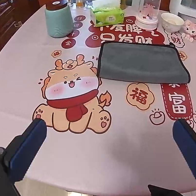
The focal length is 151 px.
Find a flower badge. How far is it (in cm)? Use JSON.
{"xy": [139, 96], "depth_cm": 41.5}
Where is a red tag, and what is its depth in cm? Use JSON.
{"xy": [177, 101], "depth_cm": 40.5}
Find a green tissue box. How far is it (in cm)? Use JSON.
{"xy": [106, 15], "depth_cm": 60.2}
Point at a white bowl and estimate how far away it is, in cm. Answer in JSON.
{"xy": [173, 22], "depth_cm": 63.1}
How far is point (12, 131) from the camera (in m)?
0.33
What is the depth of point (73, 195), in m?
0.76
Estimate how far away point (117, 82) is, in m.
0.44
